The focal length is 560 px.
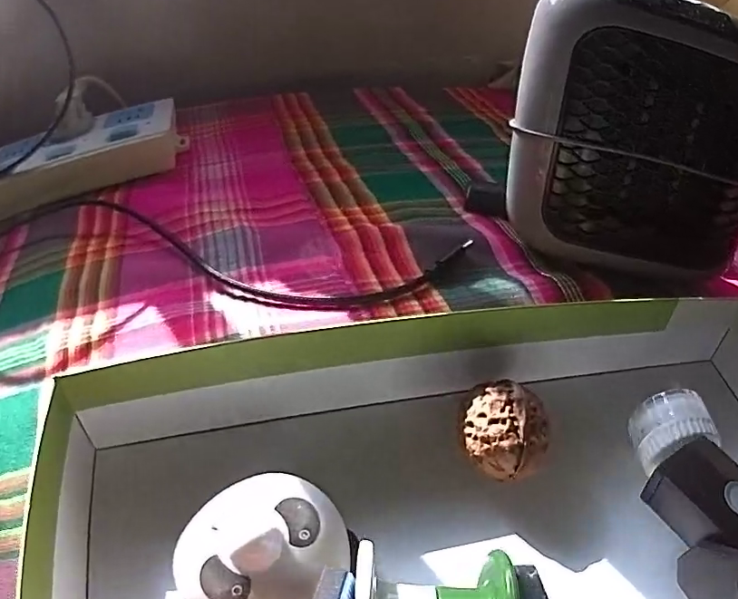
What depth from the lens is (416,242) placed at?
25.1cm

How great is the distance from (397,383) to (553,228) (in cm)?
10.6

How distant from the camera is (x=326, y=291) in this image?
8.77 inches

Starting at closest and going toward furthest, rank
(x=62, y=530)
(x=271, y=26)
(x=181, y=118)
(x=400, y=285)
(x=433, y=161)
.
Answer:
(x=62, y=530) → (x=400, y=285) → (x=433, y=161) → (x=181, y=118) → (x=271, y=26)

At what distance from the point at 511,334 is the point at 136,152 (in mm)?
247

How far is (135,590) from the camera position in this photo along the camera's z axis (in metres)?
0.125

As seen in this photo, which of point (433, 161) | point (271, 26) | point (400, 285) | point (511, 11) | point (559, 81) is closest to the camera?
point (559, 81)

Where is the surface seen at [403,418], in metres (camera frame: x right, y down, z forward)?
(0.011, 0.037, 0.171)

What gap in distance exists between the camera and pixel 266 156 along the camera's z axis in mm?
329

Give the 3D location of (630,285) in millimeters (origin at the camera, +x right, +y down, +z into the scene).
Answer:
(116, -11, 233)

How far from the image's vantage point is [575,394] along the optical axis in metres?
0.180

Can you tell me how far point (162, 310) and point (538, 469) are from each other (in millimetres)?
152

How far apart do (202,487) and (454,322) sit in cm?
8.8

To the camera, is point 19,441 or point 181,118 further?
point 181,118

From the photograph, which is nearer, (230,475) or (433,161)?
(230,475)

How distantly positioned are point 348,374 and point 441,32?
41.8cm

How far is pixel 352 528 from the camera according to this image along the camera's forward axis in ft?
0.465

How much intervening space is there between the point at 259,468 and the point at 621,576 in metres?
0.109

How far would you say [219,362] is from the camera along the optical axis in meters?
0.151

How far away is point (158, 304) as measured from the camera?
8.50 inches

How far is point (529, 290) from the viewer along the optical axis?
0.734 ft

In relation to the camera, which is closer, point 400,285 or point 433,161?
point 400,285

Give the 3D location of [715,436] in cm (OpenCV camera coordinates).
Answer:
(10.0, 3.5, 13.5)
